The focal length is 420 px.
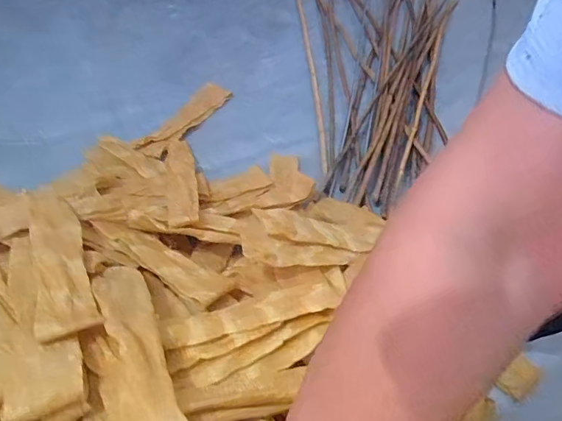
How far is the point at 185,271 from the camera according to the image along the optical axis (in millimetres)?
734

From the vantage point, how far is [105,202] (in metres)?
0.802

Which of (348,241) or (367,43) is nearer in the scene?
(348,241)

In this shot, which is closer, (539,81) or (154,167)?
(539,81)

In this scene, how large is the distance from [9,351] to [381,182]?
2.863 feet

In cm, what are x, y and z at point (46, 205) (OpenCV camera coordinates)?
(-41.8, -0.9, 72.6)

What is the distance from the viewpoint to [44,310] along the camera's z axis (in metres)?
0.556

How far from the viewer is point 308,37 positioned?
151.9cm

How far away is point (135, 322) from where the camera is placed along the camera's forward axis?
56.5 cm

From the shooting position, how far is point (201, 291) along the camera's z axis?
2.230 feet

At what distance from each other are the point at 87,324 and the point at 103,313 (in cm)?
2.8

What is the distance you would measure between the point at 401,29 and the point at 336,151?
75.1 centimetres

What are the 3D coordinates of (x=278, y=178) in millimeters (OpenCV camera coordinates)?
(-8, -81, 1074)

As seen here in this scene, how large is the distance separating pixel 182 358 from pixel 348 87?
1.049m

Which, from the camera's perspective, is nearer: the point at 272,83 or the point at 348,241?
the point at 348,241

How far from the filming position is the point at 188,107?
115.0 cm

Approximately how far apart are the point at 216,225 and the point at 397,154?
22.69 inches

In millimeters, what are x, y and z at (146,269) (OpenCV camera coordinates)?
(-244, 108, 753)

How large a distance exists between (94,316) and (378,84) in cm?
111.3

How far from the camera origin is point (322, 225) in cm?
84.8

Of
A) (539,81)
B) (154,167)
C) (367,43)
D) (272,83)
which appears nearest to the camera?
(539,81)

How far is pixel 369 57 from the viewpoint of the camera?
4.851 ft

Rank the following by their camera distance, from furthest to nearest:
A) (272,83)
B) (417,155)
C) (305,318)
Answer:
(272,83) > (417,155) > (305,318)
